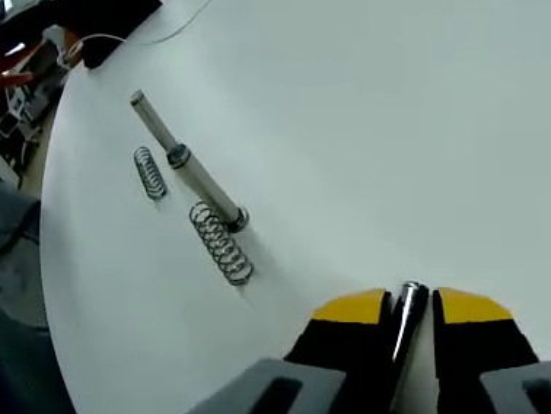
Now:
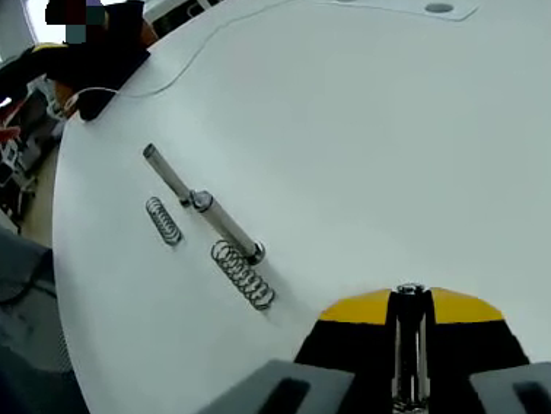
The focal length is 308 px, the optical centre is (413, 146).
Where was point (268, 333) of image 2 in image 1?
[246, 313]
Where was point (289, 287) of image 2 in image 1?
[270, 263]
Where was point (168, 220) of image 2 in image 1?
[154, 173]
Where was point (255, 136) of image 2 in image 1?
[256, 89]
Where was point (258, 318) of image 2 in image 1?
[234, 294]
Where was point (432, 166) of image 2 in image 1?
[447, 141]
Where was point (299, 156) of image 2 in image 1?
[300, 115]
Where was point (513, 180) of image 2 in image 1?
[537, 167]
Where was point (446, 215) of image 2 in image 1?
[458, 198]
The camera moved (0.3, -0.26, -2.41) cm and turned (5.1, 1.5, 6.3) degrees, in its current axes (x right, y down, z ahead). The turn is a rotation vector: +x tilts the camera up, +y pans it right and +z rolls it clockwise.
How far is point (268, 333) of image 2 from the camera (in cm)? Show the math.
Same point in image 1: (246, 313)
Lens distortion: too large to triangulate
Estimated depth ≈ 12.7 cm
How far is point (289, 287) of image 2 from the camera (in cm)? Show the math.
Same point in image 1: (270, 263)
Lens distortion: too large to triangulate
Estimated depth ≈ 14.6 cm
